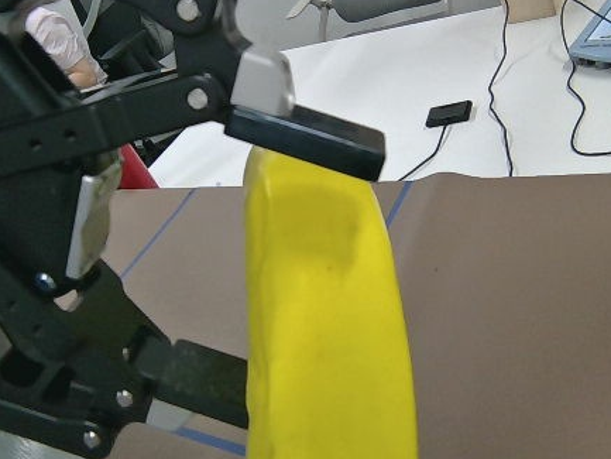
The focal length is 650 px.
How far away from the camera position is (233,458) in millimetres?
634

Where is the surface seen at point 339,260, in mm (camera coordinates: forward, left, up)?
(143, -7, -7)

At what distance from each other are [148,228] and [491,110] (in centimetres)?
59.8

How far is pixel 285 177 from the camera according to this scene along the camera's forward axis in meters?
0.154

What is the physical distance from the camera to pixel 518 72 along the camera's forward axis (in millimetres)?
1139

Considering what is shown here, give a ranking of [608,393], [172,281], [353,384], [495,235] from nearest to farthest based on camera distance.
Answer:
[353,384]
[608,393]
[495,235]
[172,281]

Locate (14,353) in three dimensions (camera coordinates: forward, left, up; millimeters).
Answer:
(184, 83, -36)

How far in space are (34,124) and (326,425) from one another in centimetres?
9.3

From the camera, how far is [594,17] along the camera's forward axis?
1110 millimetres

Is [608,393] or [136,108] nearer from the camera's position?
[136,108]

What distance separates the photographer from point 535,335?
1.962 feet

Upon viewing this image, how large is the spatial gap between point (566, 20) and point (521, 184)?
578mm

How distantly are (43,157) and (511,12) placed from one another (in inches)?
49.51

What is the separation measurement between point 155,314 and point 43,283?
0.719 metres

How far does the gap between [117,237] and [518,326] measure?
69.3cm

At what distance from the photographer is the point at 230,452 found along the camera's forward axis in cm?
64.1

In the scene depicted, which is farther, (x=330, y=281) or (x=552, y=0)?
(x=552, y=0)

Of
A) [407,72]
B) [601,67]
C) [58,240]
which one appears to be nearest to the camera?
[58,240]

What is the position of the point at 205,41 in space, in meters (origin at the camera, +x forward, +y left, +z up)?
(0.139, 0.022, 0.041)

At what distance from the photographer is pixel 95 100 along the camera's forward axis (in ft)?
0.485

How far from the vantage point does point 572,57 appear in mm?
1083

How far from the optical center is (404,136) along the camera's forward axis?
1.146 meters

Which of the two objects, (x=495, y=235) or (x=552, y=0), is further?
(x=552, y=0)
